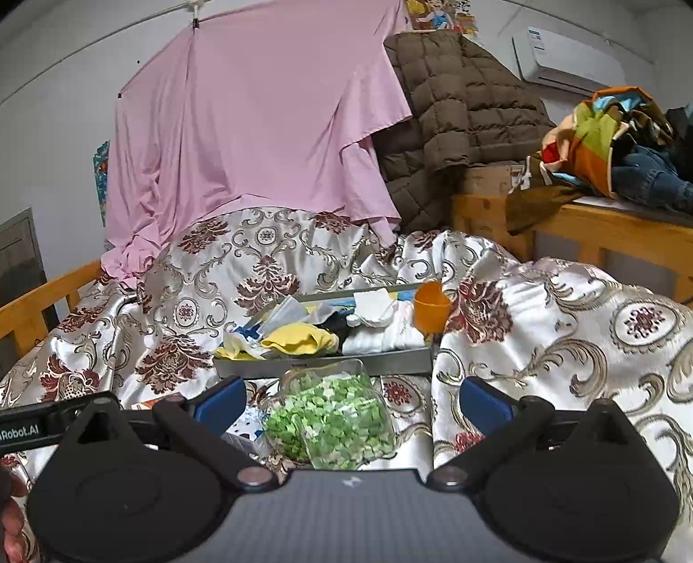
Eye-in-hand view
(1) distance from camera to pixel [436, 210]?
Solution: roughly 88.1 cm
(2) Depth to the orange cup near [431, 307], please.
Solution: roughly 42.4 cm
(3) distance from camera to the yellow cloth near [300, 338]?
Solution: roughly 43.9 cm
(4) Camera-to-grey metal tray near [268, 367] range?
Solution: roughly 47.5 cm
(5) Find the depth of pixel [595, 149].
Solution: roughly 37.3 cm
